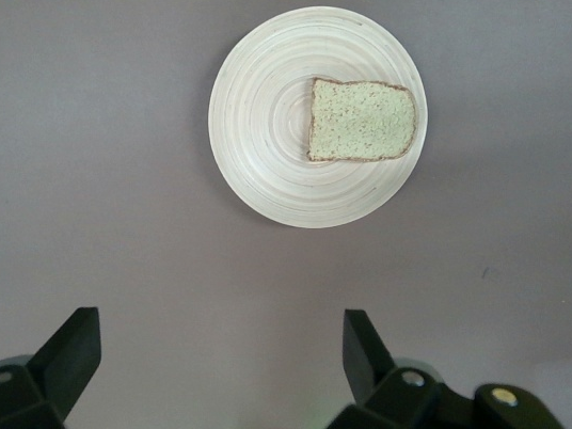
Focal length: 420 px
Question: Estimate depth: the toast @ [362, 121]. (Unit: cm) Number only.
Answer: 57.0

Question: Judging by the image, how wide do you think the toast @ [362, 121] is? (Unit: cm) Number only.
Answer: 14.2

Question: Work out how far the round pale wooden plate @ [259, 130] is from the camera's viewpoint. (Unit: cm) Number only.
Answer: 59.3

